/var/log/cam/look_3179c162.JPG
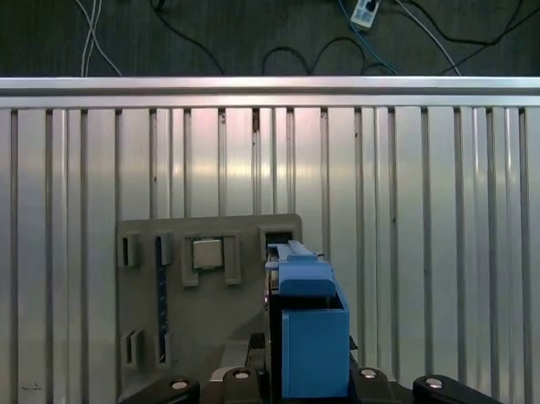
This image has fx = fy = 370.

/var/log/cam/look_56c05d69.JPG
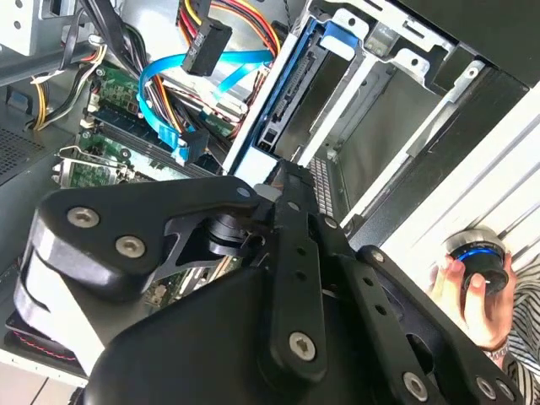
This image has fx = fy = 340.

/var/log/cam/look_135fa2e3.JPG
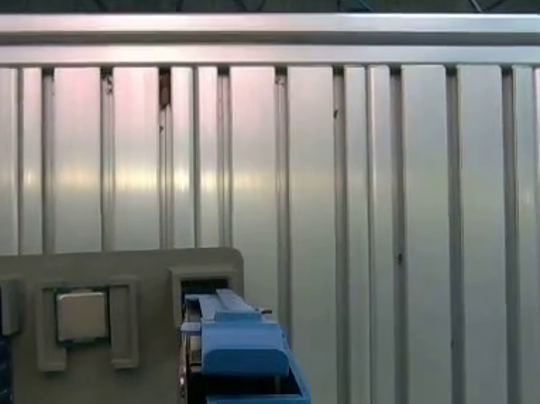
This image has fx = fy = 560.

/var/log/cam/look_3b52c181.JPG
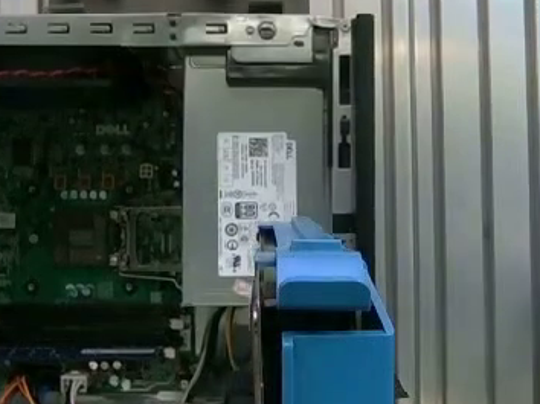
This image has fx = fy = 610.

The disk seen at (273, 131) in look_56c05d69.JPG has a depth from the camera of one hundred eighty-nine millimetres.
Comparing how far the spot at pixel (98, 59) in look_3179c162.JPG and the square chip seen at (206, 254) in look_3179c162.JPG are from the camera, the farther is the spot at pixel (98, 59) in look_3179c162.JPG.
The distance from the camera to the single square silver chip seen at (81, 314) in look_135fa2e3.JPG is three hundred forty-three millimetres.
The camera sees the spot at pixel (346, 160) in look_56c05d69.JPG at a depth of three hundred seventeen millimetres.
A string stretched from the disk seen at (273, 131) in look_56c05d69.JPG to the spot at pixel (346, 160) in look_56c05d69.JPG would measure one hundred forty-six millimetres.
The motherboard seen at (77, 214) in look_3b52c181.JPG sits four hundred sixty-six millimetres from the camera.
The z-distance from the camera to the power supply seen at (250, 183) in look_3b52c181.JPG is three hundred twenty-nine millimetres.
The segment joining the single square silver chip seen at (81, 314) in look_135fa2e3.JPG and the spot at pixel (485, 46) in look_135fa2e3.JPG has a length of three hundred thirty-four millimetres.
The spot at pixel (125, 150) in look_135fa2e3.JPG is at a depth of three hundred seventy-five millimetres.
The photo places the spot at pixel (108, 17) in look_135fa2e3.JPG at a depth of three hundred eighty-one millimetres.
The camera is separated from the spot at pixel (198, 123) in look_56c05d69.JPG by two hundred seventy-nine millimetres.
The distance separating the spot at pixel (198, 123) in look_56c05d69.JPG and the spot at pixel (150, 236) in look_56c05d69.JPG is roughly two hundred seventeen millimetres.
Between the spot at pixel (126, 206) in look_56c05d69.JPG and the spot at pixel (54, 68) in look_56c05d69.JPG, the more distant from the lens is the spot at pixel (54, 68) in look_56c05d69.JPG.
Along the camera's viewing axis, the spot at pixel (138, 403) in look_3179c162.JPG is ninety-five millimetres out.
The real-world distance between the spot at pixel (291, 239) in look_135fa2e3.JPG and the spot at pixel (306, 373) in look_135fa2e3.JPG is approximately ninety-two millimetres.
